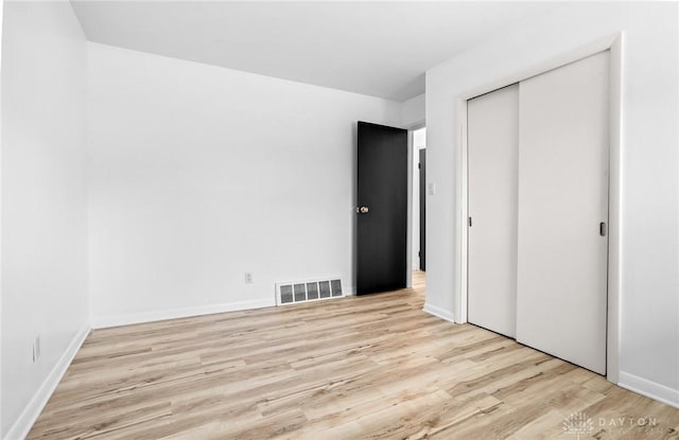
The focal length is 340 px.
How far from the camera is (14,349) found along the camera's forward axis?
5.04 ft

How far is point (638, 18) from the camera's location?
1969 mm

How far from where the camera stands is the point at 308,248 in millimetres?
3979

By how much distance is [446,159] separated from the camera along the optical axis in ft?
10.7

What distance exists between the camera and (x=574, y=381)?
2096 millimetres

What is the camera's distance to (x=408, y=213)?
4.55m

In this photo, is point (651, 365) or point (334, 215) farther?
point (334, 215)

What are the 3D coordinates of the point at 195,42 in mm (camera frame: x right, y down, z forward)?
(-1228, -1514, 2941)

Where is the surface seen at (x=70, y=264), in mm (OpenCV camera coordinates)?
(-1883, 312, 2410)

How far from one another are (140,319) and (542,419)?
3158 millimetres

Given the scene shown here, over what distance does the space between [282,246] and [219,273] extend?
72 centimetres

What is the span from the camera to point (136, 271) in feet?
10.3

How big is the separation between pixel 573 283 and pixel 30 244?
322 cm

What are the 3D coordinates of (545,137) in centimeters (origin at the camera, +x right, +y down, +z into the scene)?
(147, -59, 246)

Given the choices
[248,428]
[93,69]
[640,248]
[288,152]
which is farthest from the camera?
[288,152]

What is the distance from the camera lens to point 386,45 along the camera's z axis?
296 cm

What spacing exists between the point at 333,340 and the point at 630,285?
1.98 meters

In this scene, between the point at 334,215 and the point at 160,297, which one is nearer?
the point at 160,297

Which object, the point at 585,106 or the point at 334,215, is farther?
the point at 334,215

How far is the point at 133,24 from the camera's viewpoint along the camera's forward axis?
2.66 metres

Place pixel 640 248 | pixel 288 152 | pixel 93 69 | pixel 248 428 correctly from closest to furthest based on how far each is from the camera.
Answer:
pixel 248 428 → pixel 640 248 → pixel 93 69 → pixel 288 152

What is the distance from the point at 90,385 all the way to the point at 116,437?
0.66m

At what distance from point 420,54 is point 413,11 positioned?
2.35 feet
